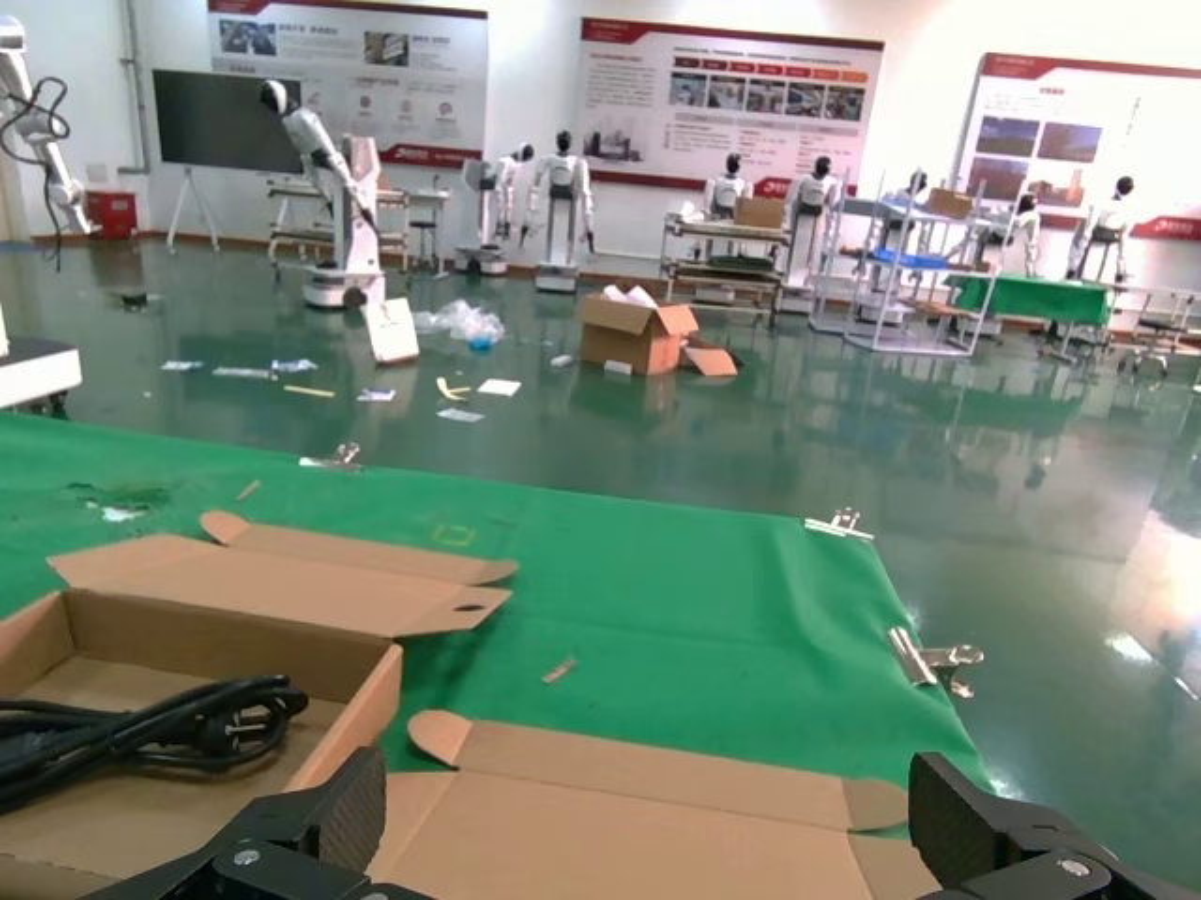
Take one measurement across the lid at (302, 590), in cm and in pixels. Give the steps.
Physical size ≈ 32.0 cm
Edge pixels: (70, 553), (483, 619)
Size in the image = √((483 − 70)² + (619 − 553)²) = 418 px
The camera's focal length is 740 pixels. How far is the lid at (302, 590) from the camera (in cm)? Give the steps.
Depth = focal length × physical size ÷ size in the image = 740 × 32.0 ÷ 418 = 56.7 cm
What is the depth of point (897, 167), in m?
6.405
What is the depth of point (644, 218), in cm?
691.9
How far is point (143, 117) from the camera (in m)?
6.609
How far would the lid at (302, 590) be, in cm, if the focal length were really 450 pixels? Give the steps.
Depth = focal length × physical size ÷ size in the image = 450 × 32.0 ÷ 418 = 34.4 cm
